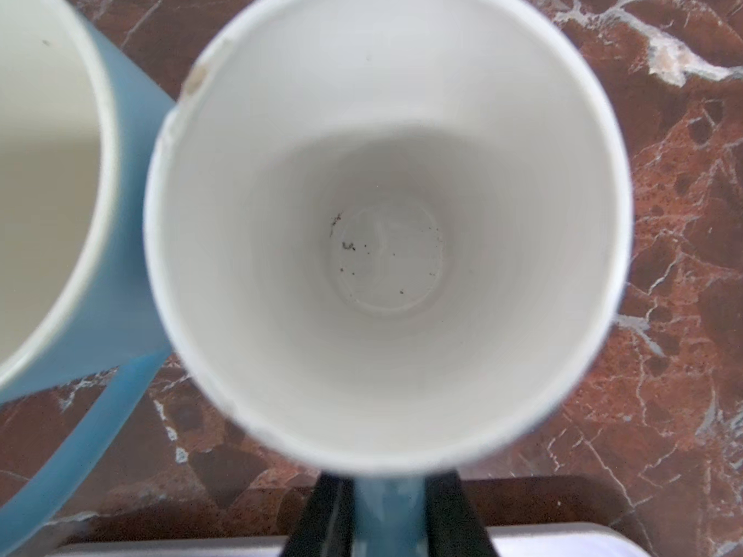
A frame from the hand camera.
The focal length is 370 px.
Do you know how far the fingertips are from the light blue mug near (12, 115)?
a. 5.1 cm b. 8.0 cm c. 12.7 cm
c
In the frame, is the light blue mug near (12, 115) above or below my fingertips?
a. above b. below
a
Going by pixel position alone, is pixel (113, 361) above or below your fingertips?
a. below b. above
b
